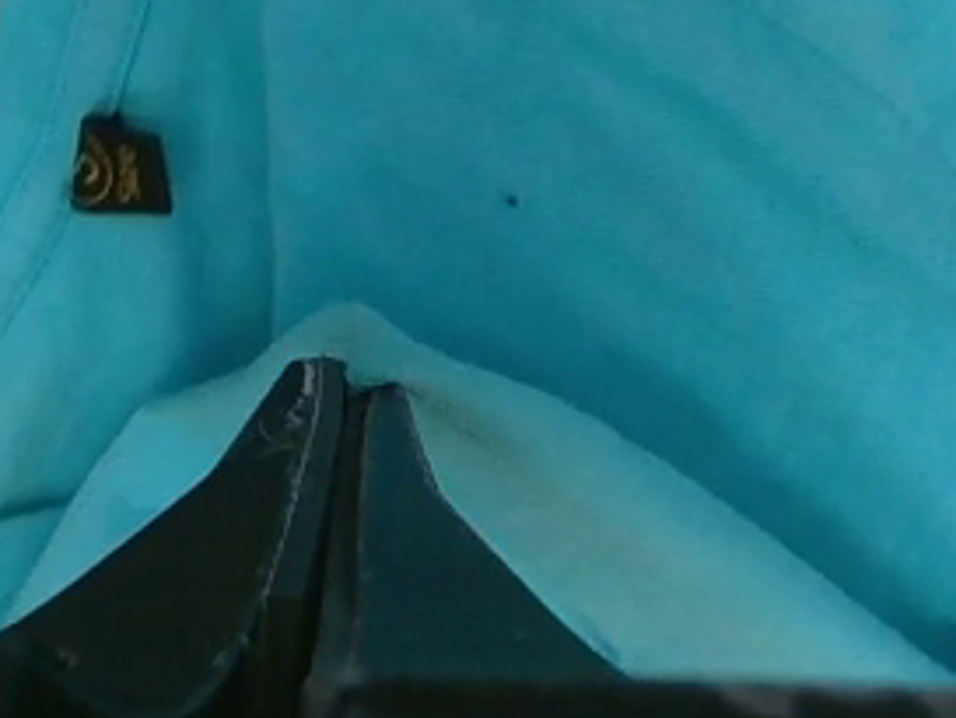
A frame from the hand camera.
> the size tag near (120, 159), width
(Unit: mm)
14 millimetres
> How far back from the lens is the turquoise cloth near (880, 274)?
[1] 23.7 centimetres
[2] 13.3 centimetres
[1]
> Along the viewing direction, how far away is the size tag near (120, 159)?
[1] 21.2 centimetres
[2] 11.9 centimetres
[1]
